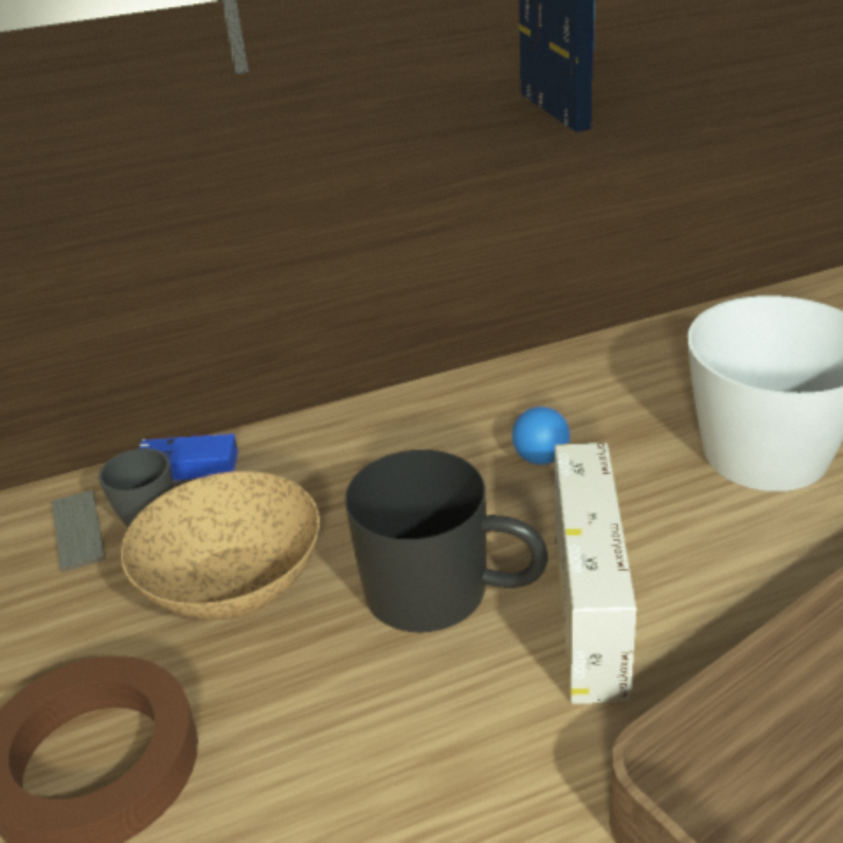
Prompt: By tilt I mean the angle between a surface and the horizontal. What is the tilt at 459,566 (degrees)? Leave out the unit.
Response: 88

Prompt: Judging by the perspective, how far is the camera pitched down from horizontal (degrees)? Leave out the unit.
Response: 36

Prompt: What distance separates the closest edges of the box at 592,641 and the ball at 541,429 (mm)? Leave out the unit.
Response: 62

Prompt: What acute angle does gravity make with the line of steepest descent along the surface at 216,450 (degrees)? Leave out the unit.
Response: 88

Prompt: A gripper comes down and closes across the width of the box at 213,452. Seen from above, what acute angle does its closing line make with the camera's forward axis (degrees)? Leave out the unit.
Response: 1

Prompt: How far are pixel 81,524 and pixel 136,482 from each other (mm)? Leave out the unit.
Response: 47

